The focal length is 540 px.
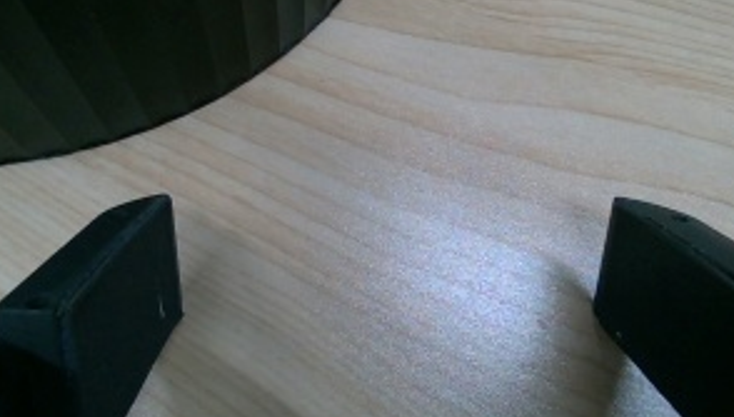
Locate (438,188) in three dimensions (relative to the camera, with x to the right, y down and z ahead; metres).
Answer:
(0.015, -0.004, 0.114)

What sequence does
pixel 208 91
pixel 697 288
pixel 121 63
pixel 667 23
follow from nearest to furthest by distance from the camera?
1. pixel 697 288
2. pixel 121 63
3. pixel 208 91
4. pixel 667 23

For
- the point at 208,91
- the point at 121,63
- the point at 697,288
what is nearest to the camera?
the point at 697,288

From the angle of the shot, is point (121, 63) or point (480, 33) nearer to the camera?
point (121, 63)

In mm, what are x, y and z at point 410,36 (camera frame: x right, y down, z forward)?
(11, -43, 133)

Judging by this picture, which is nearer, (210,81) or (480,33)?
(210,81)

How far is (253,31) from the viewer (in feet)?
0.367

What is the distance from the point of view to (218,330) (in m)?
0.099

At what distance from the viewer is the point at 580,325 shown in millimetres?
103

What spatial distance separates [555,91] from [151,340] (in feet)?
0.333

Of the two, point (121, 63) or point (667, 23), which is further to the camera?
point (667, 23)

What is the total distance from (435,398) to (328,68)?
0.076 meters

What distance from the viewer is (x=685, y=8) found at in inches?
5.59

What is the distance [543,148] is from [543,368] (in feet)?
0.155

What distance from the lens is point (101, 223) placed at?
0.074 m

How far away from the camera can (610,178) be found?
117 millimetres

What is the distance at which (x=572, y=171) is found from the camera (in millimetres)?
118

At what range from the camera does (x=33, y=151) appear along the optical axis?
0.109 meters

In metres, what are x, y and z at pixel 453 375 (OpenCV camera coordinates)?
(0.015, 0.029, 0.097)

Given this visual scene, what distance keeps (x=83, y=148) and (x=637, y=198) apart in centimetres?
11.8

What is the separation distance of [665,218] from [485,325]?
0.120ft

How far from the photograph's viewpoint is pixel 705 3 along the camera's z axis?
0.470 ft

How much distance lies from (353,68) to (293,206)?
39 mm
